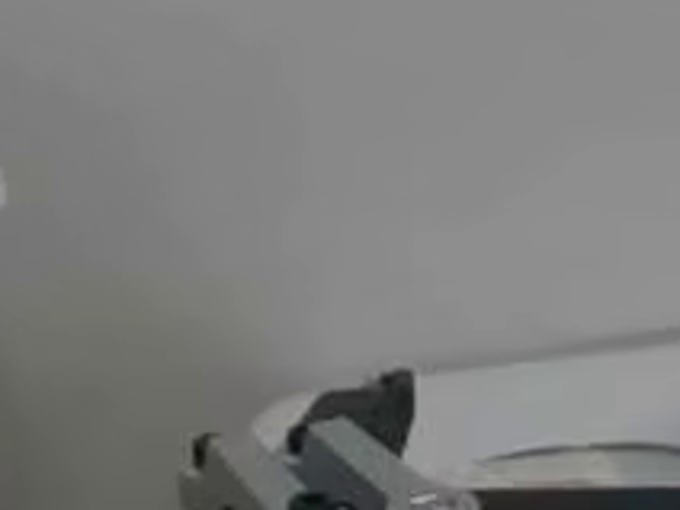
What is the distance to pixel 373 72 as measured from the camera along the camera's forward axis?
0.701 m

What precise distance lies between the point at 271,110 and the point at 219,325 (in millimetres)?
160

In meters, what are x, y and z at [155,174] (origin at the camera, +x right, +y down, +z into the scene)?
(-0.120, -0.056, 0.758)

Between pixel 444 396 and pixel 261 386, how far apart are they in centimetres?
15.5

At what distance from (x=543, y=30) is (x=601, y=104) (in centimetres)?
6.2

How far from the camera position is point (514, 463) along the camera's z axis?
1.920 ft

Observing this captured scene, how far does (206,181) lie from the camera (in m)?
0.752

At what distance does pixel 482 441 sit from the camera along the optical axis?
0.622 meters

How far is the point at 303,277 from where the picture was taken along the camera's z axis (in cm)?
75.8

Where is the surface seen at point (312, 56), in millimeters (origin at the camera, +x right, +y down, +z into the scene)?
(-16, -132, 707)

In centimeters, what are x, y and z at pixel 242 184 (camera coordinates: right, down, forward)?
(-6.3, -4.9, 74.7)

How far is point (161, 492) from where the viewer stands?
83.7 cm

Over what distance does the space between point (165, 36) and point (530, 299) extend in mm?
301

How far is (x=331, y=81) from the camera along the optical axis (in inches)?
27.94

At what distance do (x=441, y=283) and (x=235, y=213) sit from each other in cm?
14.8

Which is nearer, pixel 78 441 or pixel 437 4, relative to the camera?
pixel 437 4

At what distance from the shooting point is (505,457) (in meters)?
0.597

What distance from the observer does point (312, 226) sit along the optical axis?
0.744 metres

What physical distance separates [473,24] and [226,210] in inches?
8.41
